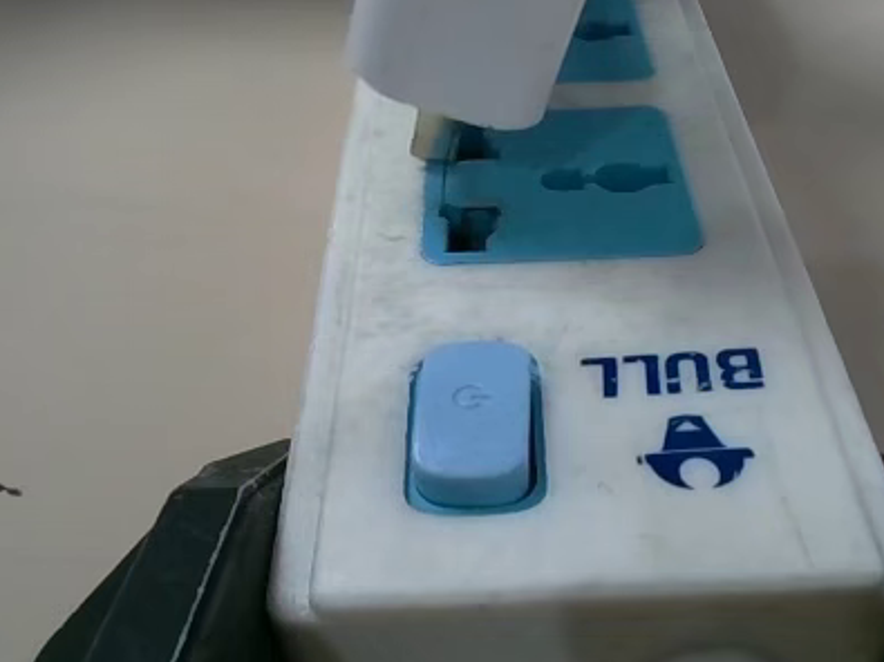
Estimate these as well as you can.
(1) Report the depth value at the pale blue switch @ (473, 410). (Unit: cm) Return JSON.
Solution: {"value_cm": 7.8}
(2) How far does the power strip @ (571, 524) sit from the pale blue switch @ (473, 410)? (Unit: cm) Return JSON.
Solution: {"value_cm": 1.3}
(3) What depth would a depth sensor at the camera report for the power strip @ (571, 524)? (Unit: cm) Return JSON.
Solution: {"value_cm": 7.4}
